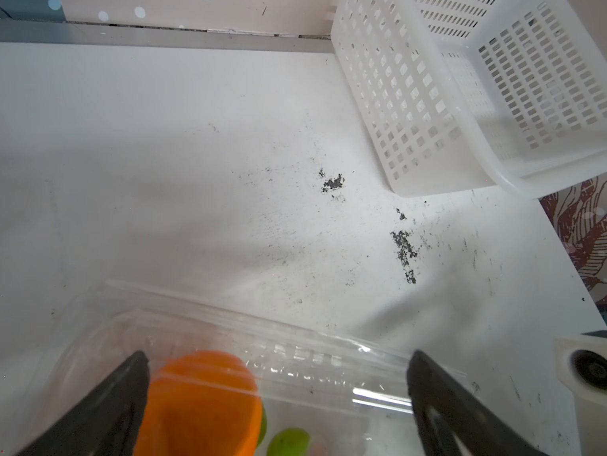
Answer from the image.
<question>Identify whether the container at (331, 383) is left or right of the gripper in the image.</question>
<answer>right</answer>
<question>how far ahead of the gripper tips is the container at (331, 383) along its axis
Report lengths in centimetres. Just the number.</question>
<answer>5.5</answer>
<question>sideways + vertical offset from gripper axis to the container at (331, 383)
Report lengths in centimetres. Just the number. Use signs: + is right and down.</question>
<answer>[3.9, 9.8]</answer>
